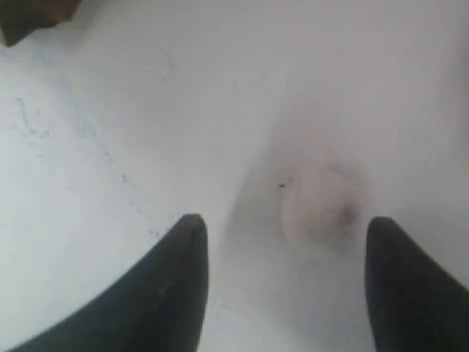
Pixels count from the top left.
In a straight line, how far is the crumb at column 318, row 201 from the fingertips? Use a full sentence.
The distance from the fingertips to the crumb at column 318, row 201 is 1.9 cm.
